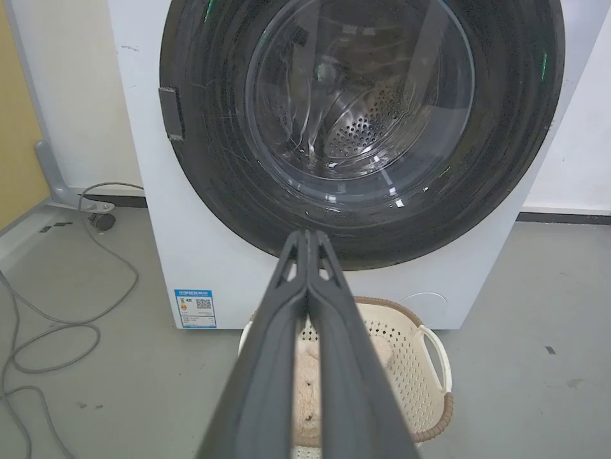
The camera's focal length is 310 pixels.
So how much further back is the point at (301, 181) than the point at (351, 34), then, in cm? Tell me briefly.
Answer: The point at (301, 181) sits deeper in the scene than the point at (351, 34), by 11.2 centimetres.
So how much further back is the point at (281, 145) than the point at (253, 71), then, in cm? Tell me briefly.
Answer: The point at (281, 145) sits deeper in the scene than the point at (253, 71), by 7.5 centimetres.
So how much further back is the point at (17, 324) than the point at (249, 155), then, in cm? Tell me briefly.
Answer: The point at (17, 324) sits deeper in the scene than the point at (249, 155), by 23.0 centimetres.
